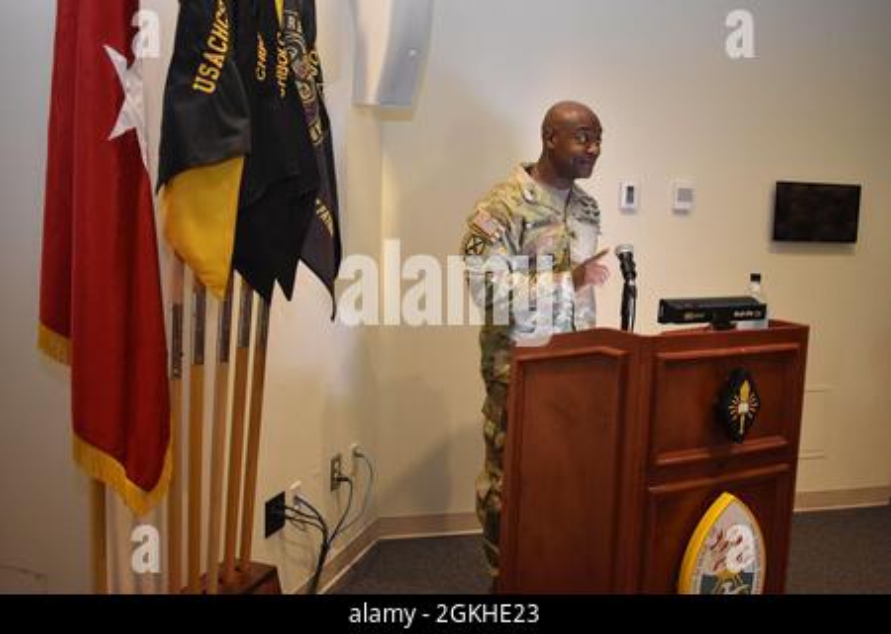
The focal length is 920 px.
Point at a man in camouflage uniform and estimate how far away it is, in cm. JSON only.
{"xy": [533, 276], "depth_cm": 331.6}
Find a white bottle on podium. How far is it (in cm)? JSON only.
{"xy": [761, 298], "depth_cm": 297.3}
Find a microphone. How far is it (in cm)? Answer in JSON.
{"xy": [630, 286], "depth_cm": 284.9}
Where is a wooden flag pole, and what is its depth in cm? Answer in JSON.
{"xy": [175, 428], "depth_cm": 269.0}
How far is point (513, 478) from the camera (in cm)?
277.1
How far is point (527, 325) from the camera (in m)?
3.316
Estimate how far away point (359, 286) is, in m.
4.158
